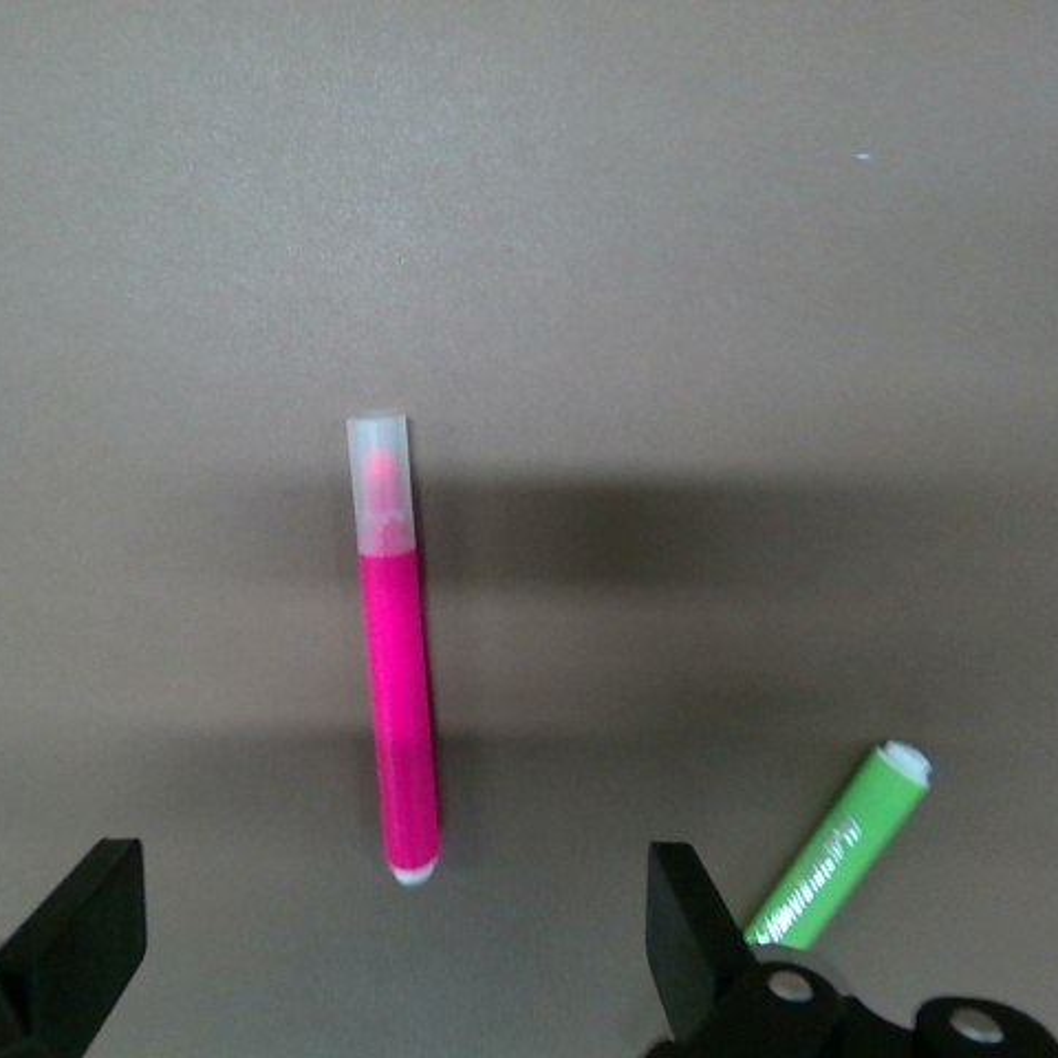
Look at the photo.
the pink marker near x=402, y=675 width estimate ... 17 millimetres.
the pink marker near x=402, y=675 longest visible dimension ... 133 millimetres.
